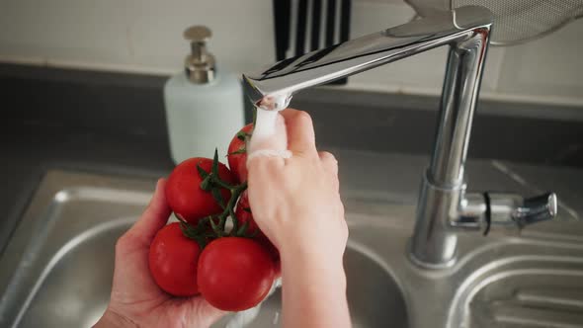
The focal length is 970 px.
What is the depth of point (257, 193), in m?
0.756
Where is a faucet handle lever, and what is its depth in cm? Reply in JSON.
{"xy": [520, 208], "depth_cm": 96.4}
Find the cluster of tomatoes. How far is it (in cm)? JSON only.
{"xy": [214, 235], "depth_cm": 83.9}
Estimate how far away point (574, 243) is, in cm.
105.7
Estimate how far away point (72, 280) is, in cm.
106.4
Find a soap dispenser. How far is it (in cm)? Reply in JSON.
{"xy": [202, 103], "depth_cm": 105.5}
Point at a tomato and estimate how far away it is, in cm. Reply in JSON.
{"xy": [234, 274], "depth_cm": 78.3}
